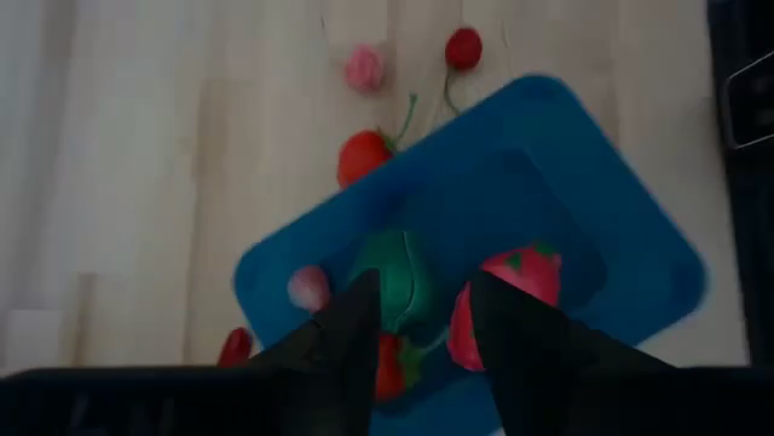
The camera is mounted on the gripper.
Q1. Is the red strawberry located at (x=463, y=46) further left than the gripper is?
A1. Nope

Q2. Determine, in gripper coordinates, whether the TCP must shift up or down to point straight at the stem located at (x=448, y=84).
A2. up

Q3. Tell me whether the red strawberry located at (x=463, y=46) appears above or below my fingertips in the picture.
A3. Above

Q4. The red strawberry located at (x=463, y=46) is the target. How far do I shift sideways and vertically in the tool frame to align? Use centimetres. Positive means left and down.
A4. (-3.5, -7.5)

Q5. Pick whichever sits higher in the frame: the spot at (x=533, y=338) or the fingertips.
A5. The fingertips

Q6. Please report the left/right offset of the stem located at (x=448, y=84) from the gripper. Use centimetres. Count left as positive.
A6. -2.7

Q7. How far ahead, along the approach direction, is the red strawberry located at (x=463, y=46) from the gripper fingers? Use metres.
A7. 0.171

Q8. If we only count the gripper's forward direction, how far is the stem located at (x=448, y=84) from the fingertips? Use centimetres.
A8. 17.6

